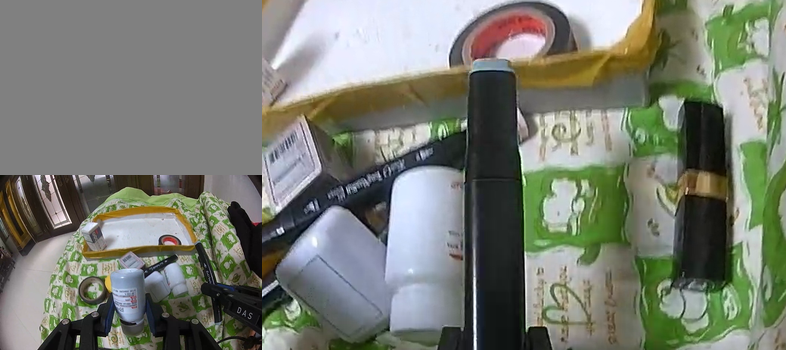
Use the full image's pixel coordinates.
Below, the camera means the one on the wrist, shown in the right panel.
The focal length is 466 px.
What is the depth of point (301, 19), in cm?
33.8
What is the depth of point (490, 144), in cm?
12.0
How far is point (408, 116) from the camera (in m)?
0.221
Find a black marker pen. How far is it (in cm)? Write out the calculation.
Pixel: (492, 315)
Endpoints: (464, 328), (525, 328)
Apparent span = 525 − 464 = 61 px
Actual span ≈ 1.4 cm
Distance = focal length × actual span / apparent span = 466 × 1.4 / 61 = 10.7 cm
